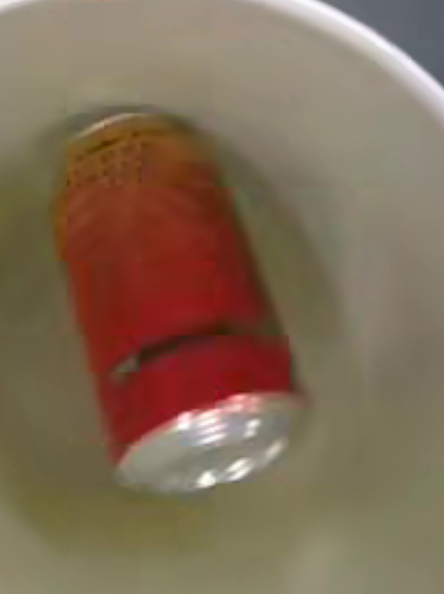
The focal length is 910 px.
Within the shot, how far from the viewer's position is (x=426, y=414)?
28.5 centimetres

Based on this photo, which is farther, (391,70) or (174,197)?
(174,197)

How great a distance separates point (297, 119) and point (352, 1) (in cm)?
24.6

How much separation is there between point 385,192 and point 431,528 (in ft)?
0.325

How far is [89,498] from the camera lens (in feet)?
1.260

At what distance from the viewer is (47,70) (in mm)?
259

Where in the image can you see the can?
[169,301]

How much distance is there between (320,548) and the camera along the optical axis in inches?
11.95

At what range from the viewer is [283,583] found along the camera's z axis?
0.301 metres

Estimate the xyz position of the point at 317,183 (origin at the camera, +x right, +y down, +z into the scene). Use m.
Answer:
(0.031, -0.037, 0.301)

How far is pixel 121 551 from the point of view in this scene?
34.6 cm

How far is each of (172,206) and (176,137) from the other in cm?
2.6

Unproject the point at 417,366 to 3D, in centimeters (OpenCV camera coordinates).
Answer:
(6.1, 2.2, 29.1)

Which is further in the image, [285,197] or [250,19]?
[285,197]

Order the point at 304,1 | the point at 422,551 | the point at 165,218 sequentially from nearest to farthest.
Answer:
the point at 304,1, the point at 422,551, the point at 165,218

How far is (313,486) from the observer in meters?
0.329

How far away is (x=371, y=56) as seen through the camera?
0.225 m

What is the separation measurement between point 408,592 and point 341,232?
0.118 metres
